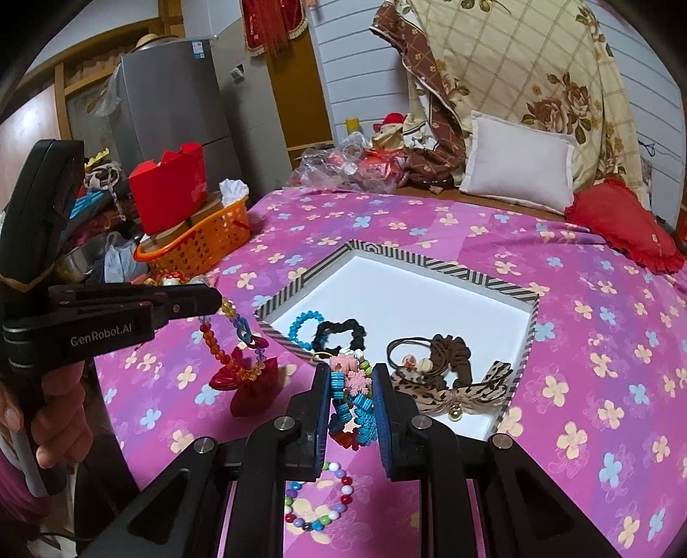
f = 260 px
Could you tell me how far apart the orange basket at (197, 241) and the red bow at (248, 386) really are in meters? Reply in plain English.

Straight-line distance, the orange basket at (197, 241) to the red bow at (248, 386): 0.411 meters.

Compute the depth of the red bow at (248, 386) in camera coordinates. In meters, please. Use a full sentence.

The red bow at (248, 386) is at a depth of 0.283 meters.

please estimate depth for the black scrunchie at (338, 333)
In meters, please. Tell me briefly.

The black scrunchie at (338, 333) sits 0.348 meters from the camera.

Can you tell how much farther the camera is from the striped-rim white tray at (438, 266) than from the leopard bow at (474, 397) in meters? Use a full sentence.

How much farther the striped-rim white tray at (438, 266) is than the leopard bow at (474, 397) from the camera: 0.152 meters.

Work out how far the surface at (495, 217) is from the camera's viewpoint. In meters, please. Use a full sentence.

The camera sees the surface at (495, 217) at a depth of 0.521 meters.

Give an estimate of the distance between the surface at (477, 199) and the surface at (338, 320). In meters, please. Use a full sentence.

The 3D distance between the surface at (477, 199) and the surface at (338, 320) comes to 0.679 meters.

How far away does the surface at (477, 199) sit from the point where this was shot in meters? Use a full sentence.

Along the camera's viewing axis, the surface at (477, 199) is 0.737 meters out.

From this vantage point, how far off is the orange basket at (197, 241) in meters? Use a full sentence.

Relative to the camera, the orange basket at (197, 241) sits at a depth of 0.527 meters.

